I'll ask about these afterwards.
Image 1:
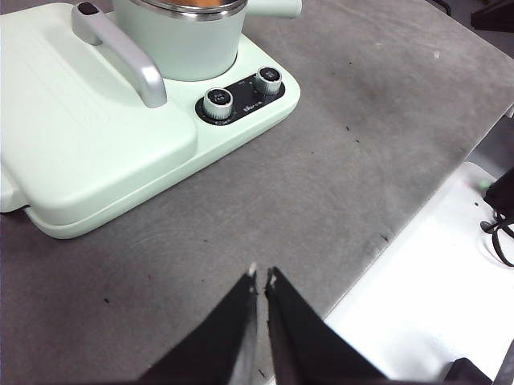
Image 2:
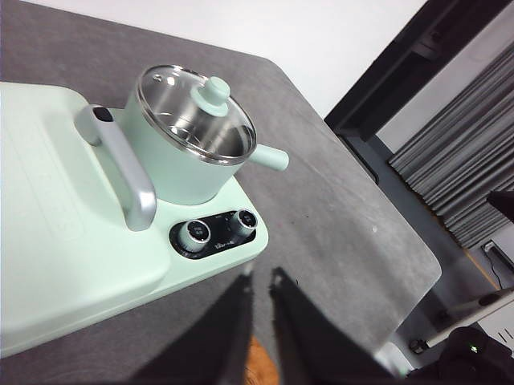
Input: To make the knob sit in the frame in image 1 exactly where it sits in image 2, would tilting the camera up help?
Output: yes
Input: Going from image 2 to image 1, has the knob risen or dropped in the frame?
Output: risen
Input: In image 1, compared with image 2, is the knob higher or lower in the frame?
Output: higher
